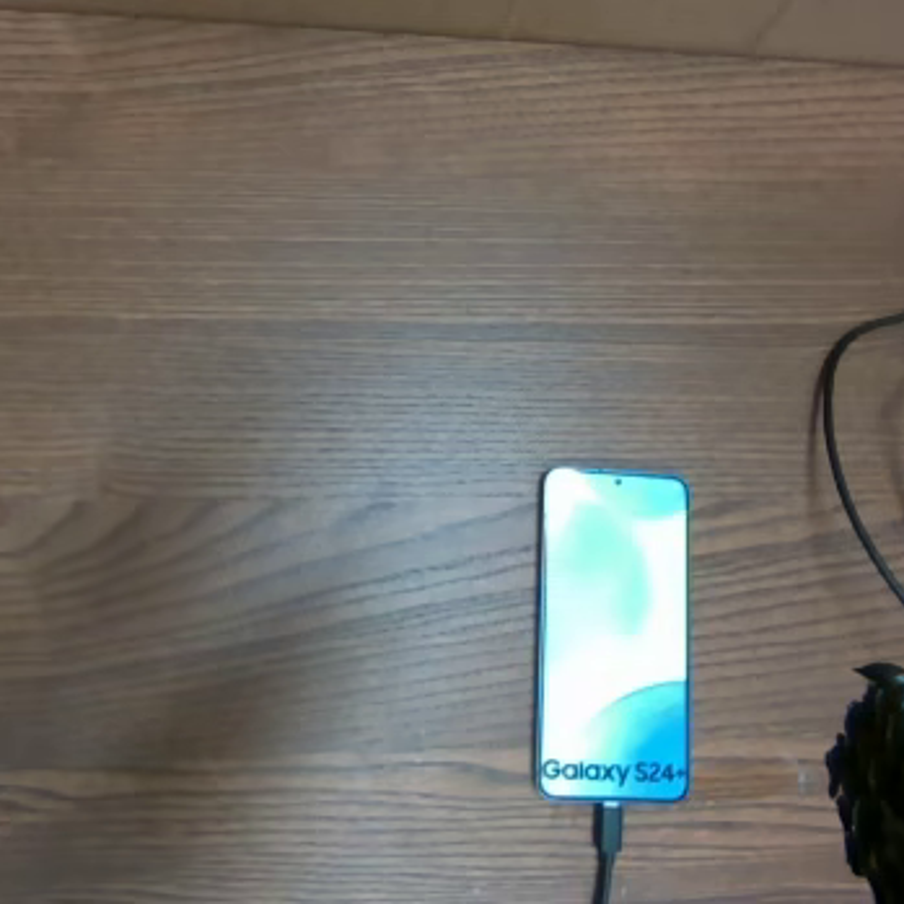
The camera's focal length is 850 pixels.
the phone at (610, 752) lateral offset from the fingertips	10.7 centimeters to the right
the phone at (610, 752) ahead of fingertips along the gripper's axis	22.4 centimeters
